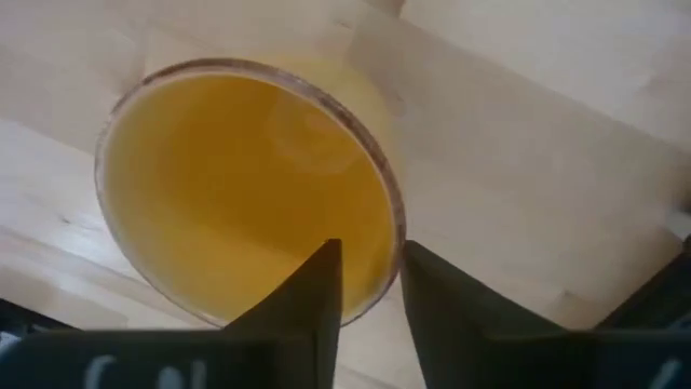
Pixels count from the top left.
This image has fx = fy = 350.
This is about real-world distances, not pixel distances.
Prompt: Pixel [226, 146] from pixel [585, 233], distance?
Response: 199mm

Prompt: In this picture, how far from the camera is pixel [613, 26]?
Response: 146mm

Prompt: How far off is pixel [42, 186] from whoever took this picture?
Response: 235mm

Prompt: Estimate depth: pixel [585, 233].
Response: 197mm

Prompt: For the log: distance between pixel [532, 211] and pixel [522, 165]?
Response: 30mm

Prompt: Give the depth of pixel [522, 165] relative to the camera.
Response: 183mm

